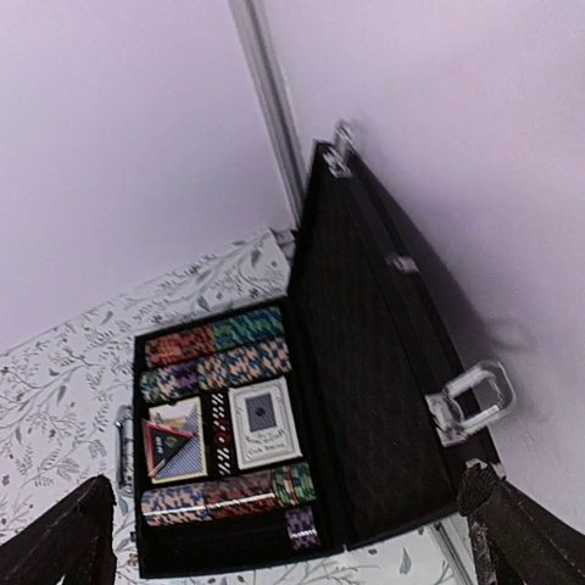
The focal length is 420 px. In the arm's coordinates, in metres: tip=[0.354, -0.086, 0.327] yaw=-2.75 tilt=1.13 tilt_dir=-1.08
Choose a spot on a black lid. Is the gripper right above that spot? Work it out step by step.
Black lid: pixel (382, 347)
Going straight down, the gripper lands at: (356, 549)
Error right in the picture ≈ 0.036 m
Error up in the picture ≈ 0.120 m
Picture right, in the arm's axes = (cos(yaw), sin(yaw)) = (cos(-2.75), sin(-2.75)) = (-0.924, -0.382)
Picture up, in the arm's axes = (-sin(yaw), cos(yaw)) = (0.382, -0.924)
Move = error right · picture right + error up · picture up = 0.036 · (-0.924, -0.382) + 0.120 · (0.382, -0.924) = (0.013, -0.125) m
Goal = tip + move = (0.354, -0.086) + (0.013, -0.125) = (0.367, -0.211) m
Distance to move = √(0.013² + (-0.125)²) = 0.126 m
Lined up (within 0.02 m)? 0.126 ≥ 0.02, so no
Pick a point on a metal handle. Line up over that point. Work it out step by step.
Metal handle: pixel (124, 417)
Going straight down, the gripper lands at: (356, 549)
Error right in the picture ≈ -0.271 m
Error up in the picture ≈ 0.161 m
Picture right, in the arm's axes = (cos(yaw), sin(yaw)) = (cos(-2.75), sin(-2.75)) = (-0.924, -0.382)
Picture up, in the arm's axes = (-sin(yaw), cos(yaw)) = (0.382, -0.924)
Move = error right · picture right + error up · picture up = -0.271 · (-0.924, -0.382) + 0.161 · (0.382, -0.924) = (0.312, -0.045) m
Goal = tip + move = (0.354, -0.086) + (0.312, -0.045) = (0.666, -0.131) m
Distance to move = √(0.312² + (-0.045)²) = 0.315 m
Lined up before the move (within 0.02 m)? 0.315 ≥ 0.02, so no
